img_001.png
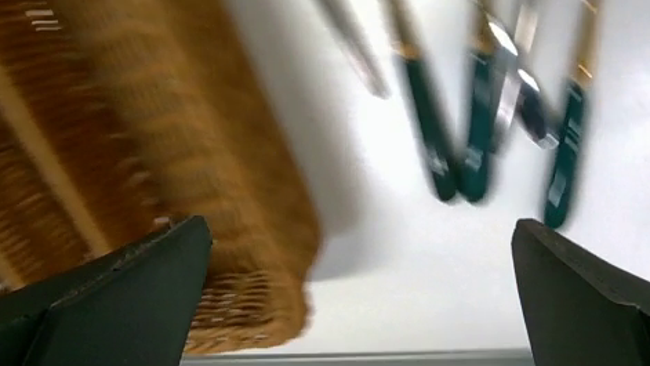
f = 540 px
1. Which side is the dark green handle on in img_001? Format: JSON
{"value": "right"}
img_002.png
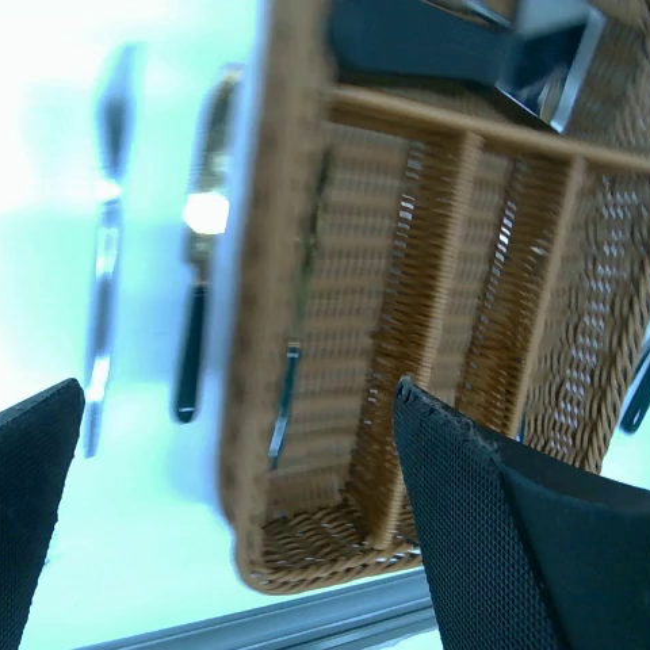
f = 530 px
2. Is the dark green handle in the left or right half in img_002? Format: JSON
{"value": "left"}
